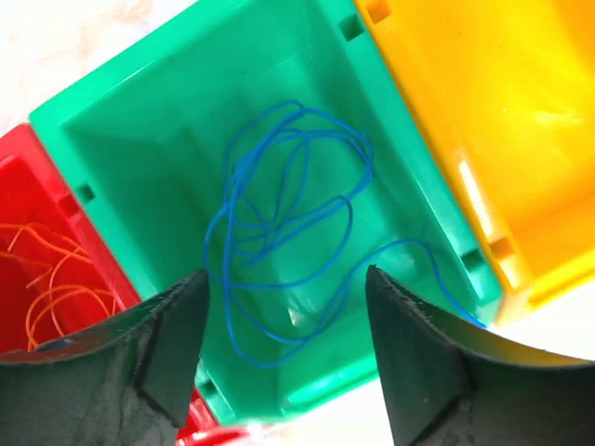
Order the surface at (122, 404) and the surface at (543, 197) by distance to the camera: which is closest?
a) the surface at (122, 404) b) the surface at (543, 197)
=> a
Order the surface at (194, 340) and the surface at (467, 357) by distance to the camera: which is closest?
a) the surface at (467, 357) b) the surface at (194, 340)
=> a
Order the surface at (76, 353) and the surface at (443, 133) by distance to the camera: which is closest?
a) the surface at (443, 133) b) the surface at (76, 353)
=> b
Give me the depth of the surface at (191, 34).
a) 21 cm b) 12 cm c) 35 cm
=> b
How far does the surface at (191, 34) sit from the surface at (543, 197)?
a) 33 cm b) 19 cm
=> b
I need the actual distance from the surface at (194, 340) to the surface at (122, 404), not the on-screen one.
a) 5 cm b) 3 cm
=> a
